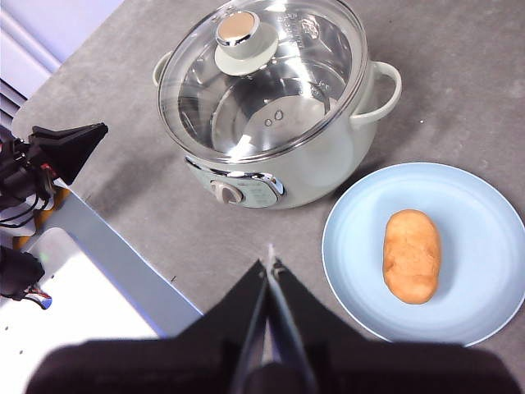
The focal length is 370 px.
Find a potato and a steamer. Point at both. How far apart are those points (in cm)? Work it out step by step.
Potato: at (413, 254), depth ≈ 34.9 cm
Steamer: at (328, 163), depth ≈ 38.9 cm
Gap in the image plane ≈ 11.5 cm
Depth gap = 38.9 − 34.9 = 4.0 cm
Total distance = √(gap in the image plane² + depth gap²) = √(11.5² + 4.0²) = 12.2 cm
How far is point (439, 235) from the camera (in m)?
0.399
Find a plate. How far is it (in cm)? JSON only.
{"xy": [476, 222], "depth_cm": 39.2}
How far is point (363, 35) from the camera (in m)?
0.376
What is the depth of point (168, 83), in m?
0.440
